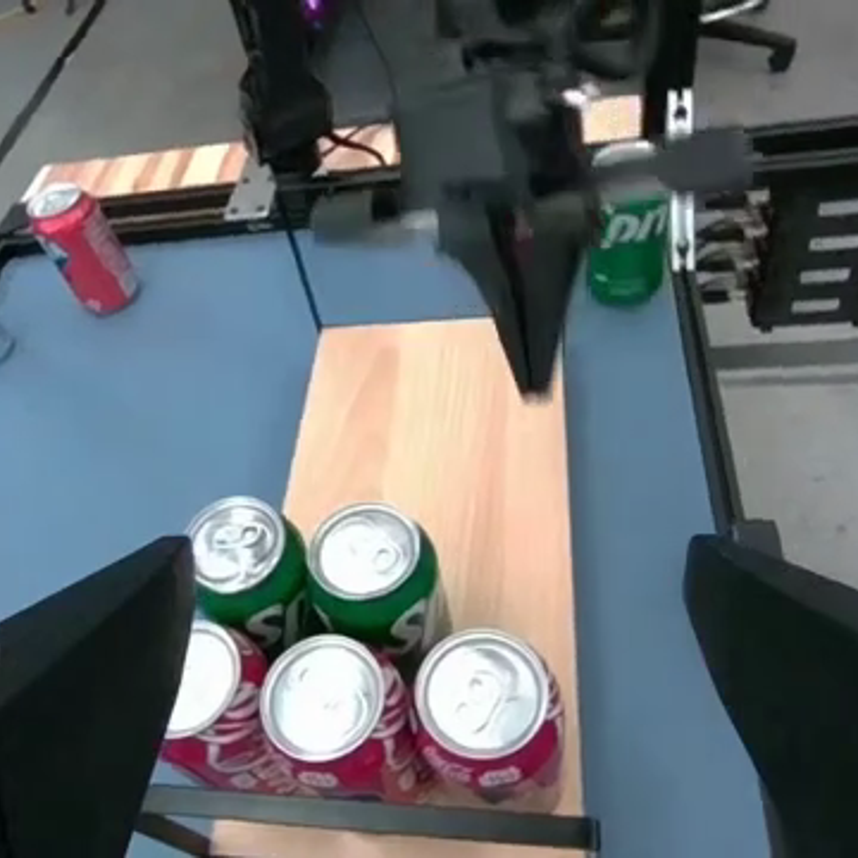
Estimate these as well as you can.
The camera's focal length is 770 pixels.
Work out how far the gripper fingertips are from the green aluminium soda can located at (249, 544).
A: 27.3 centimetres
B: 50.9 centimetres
A: 27.3 centimetres
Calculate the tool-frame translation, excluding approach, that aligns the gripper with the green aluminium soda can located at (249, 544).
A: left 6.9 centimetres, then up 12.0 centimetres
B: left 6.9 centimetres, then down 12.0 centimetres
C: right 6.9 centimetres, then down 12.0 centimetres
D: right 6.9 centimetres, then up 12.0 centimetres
B: left 6.9 centimetres, then down 12.0 centimetres
